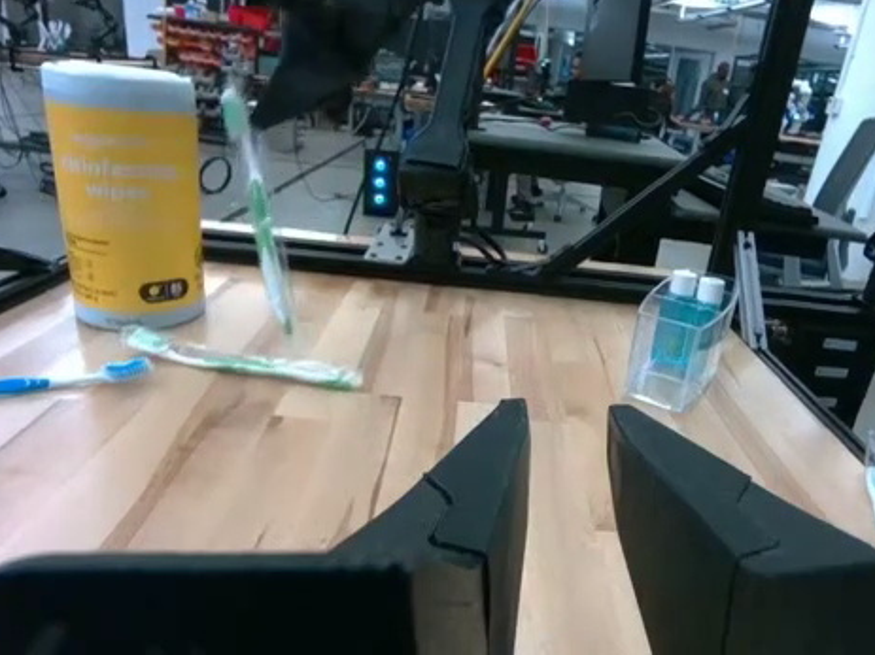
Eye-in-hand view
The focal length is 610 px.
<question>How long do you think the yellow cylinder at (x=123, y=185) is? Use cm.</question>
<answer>18.5</answer>
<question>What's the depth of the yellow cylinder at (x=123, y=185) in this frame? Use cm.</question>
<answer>43.1</answer>
